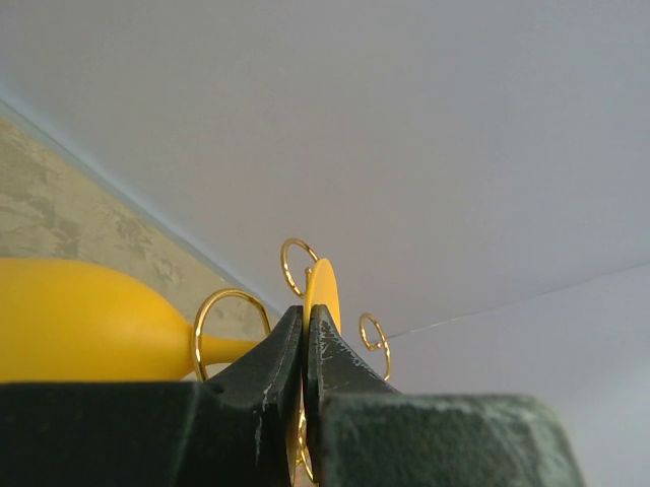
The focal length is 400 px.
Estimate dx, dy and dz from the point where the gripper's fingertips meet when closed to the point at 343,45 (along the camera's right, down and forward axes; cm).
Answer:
(2.4, -25.7, 30.3)

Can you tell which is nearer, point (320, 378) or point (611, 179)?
point (320, 378)

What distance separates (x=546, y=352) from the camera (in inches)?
31.85

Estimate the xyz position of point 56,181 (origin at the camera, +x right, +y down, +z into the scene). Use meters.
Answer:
(-0.346, -0.083, 0.493)

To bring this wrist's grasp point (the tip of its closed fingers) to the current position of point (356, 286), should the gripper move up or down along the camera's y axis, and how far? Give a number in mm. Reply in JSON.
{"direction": "down", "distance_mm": 58}

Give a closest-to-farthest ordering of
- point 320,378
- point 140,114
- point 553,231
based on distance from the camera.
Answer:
point 320,378, point 140,114, point 553,231

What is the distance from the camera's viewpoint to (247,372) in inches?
3.29

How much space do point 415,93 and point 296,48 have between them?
0.524 ft

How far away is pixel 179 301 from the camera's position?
0.609m

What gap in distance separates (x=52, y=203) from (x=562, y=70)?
2.126 feet

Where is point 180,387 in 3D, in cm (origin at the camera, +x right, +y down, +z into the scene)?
(-1.2, 1.2, 3.2)

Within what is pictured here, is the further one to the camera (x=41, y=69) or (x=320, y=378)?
(x=41, y=69)

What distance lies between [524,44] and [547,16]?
0.033m

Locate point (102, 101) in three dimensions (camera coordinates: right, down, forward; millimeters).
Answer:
(-286, -182, 489)

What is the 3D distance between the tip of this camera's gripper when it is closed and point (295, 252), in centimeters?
58.7

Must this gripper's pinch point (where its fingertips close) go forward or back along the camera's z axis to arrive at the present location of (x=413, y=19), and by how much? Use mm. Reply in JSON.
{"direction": "forward", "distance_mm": 285}

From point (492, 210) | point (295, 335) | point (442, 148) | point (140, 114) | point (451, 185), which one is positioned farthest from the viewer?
point (492, 210)

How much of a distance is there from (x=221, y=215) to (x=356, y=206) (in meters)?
0.223

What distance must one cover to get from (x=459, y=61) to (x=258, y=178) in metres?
0.315

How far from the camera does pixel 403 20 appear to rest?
0.434m

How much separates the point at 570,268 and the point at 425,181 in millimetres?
427

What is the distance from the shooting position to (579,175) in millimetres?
613

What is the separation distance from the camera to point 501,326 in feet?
2.898

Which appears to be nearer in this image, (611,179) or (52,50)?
(52,50)

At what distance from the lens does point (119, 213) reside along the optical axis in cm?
56.4

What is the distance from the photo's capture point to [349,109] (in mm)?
513

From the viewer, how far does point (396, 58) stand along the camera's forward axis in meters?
0.465
